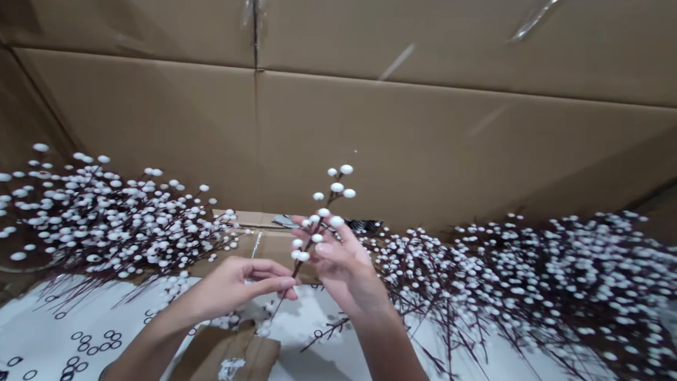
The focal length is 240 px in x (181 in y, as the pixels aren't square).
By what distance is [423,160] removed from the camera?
0.491 metres

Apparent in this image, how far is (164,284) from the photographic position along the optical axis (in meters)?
0.402

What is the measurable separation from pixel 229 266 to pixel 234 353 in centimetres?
23.6

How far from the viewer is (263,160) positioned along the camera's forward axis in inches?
17.51

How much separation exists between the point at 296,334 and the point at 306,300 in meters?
0.069

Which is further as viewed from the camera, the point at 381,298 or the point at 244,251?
the point at 244,251

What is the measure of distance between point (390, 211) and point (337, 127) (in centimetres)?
27.9

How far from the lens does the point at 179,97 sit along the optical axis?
1.189 ft

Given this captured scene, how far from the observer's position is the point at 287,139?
423 mm

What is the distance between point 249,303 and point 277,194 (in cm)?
27.5

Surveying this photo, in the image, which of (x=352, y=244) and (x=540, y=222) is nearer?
(x=352, y=244)

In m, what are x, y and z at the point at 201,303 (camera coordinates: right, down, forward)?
(-0.126, 0.138, 0.200)

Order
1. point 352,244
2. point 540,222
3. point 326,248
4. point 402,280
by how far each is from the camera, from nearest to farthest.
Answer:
point 326,248
point 352,244
point 402,280
point 540,222

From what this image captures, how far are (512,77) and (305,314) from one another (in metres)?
0.584

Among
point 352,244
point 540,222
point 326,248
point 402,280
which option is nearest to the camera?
point 326,248

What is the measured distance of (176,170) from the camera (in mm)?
445

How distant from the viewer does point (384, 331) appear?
241 millimetres

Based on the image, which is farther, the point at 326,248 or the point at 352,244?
the point at 352,244

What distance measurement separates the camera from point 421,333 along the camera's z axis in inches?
16.99

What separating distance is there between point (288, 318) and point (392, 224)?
0.348 meters

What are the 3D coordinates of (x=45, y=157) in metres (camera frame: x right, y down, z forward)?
(-0.507, -0.078, 0.359)

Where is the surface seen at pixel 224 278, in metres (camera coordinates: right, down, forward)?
(-0.112, 0.115, 0.219)

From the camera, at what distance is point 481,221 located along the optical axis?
1.989 ft
